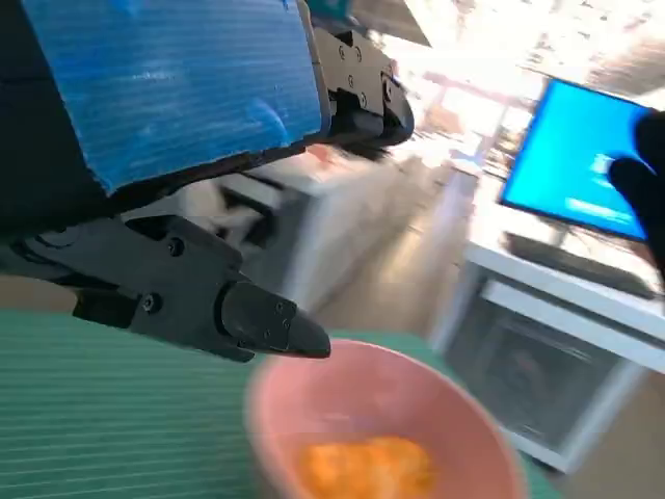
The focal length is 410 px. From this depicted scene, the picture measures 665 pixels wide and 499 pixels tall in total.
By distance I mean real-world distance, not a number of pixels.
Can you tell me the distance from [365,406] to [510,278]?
84.5cm

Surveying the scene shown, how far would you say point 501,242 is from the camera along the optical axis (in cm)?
113.8

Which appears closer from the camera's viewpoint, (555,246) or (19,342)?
(19,342)

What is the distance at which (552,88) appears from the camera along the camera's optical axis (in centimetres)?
103.9

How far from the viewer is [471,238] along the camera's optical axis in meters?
1.105

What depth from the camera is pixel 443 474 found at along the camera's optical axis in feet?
1.054

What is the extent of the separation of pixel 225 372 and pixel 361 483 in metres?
0.206

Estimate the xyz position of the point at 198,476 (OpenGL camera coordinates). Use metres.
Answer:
(-0.102, -0.174, -0.313)

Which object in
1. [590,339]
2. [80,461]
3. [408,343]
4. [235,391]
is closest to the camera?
[80,461]

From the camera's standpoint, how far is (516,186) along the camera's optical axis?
1119mm

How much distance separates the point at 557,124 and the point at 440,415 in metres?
0.987

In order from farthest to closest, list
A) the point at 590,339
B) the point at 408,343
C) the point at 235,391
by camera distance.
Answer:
the point at 590,339, the point at 408,343, the point at 235,391

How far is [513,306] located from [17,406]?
1.062 meters

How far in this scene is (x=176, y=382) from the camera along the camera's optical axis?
0.397 m

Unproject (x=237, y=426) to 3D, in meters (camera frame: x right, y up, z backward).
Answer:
(-0.086, -0.159, -0.370)

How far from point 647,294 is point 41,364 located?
1.315 m

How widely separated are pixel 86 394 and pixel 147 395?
0.049 metres

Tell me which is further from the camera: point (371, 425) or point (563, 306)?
point (563, 306)

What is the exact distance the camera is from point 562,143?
3.526 ft

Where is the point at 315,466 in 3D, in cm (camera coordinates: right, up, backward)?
(-1.1, -14.7, -27.9)

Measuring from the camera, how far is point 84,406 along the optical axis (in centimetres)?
33.8

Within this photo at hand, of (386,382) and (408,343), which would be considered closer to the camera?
(386,382)

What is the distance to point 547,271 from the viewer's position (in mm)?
1031
